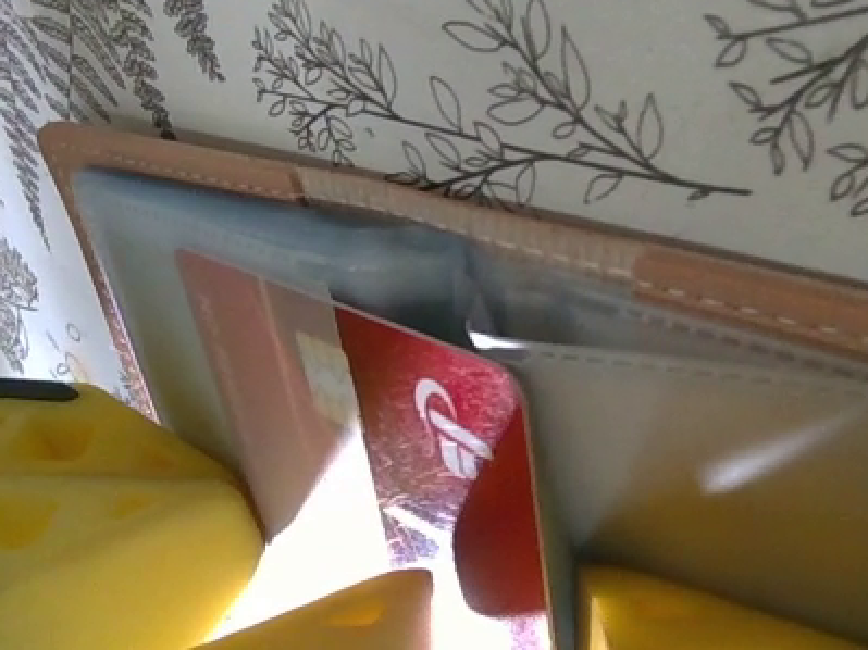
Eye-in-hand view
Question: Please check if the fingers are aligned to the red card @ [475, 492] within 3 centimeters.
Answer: Yes

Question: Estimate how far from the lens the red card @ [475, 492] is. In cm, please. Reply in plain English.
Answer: The scene depth at the red card @ [475, 492] is 8.7 centimeters.

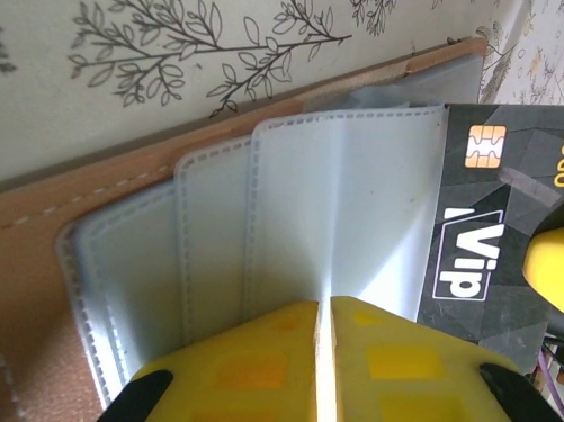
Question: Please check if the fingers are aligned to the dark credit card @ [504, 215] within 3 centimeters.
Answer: No

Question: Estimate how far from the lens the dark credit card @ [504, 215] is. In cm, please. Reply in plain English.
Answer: The scene depth at the dark credit card @ [504, 215] is 11.7 centimeters.

